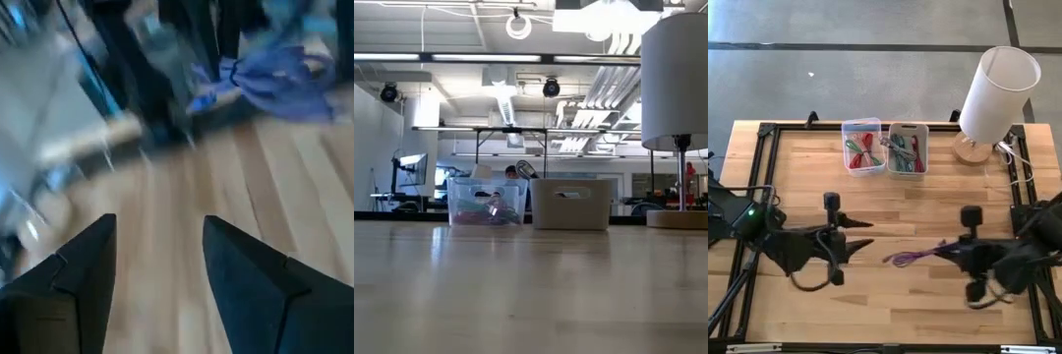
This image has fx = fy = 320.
[request] Of the spot at pixel (84, 76) and the spot at pixel (181, 275), which lies nearer to the camera?
[reply] It looks like the spot at pixel (181, 275) is nearer.
[request] does the spot at pixel (348, 20) exceed 400mm in distance from the camera
Return a boolean.
[reply] True
[request] Can you measure the spot at pixel (119, 132) to the spot at pixel (6, 179)?
[reply] roughly 355mm
[request] i need the depth for the spot at pixel (6, 179)
[reply] Looks like 513mm.
[request] the depth at the spot at pixel (119, 132)?
[reply] Roughly 815mm from the viewpoint.
[request] Could you estimate how far the spot at pixel (94, 269) is from the camera?
[reply] About 68mm from the camera.
[request] What's the camera depth reading for the spot at pixel (269, 324)?
[reply] I'd say 68mm.
[request] what's the real distance the spot at pixel (94, 269) to the spot at pixel (84, 76)
[reply] Approximately 2306mm.
